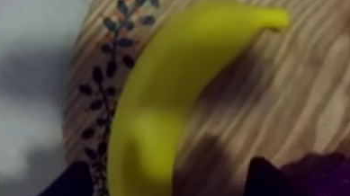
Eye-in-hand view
deeper object, the surface at [195, 85] vs the round wooden board at [310, 69]: round wooden board at [310, 69]
the yellow banana at [167, 114] observed depth (cm): 15.8
the surface at [309, 87] distance from viewpoint (cm): 19.5
